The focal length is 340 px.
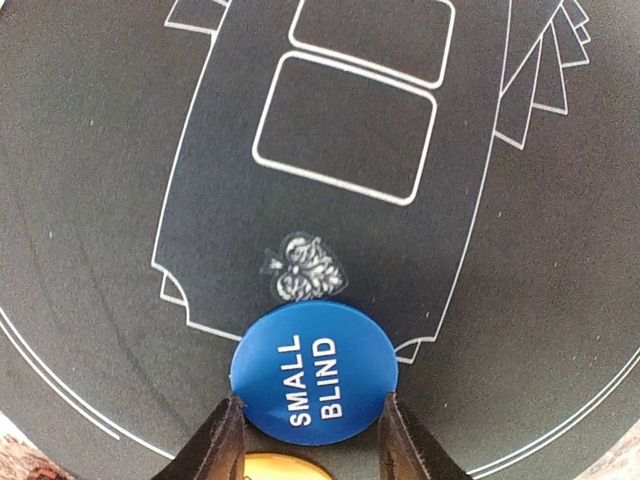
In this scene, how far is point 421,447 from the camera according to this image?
0.212ft

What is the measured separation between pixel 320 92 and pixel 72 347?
11.4 cm

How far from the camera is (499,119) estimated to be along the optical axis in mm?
89

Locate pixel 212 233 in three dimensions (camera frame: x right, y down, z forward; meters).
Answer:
(-0.027, -0.002, 0.091)

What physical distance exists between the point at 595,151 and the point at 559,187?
25mm

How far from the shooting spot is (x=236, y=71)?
0.086 m

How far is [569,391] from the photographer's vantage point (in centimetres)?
10.1

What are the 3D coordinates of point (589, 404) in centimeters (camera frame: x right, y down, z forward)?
(12.1, 7.1, 10.3)

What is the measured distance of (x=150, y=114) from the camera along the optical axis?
0.285 feet

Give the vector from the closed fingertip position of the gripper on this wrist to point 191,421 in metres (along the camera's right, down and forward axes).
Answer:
(-0.040, 0.008, 0.004)

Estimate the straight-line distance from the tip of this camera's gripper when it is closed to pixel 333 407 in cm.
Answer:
0.7

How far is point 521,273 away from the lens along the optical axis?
0.095m

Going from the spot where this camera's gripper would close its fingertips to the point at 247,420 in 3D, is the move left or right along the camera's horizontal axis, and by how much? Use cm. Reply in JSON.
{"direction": "left", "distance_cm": 2.1}

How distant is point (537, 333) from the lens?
0.097 m

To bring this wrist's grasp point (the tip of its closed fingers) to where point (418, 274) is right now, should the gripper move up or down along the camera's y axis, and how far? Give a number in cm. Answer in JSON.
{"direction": "up", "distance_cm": 4.2}

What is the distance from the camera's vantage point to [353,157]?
0.090 m

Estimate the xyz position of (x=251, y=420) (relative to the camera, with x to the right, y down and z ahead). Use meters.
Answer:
(-0.018, 0.054, 0.092)

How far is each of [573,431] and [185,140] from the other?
189 millimetres

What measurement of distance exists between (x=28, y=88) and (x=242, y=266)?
10.1cm

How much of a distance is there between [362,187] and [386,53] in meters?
0.040

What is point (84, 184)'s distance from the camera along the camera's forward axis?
0.088m
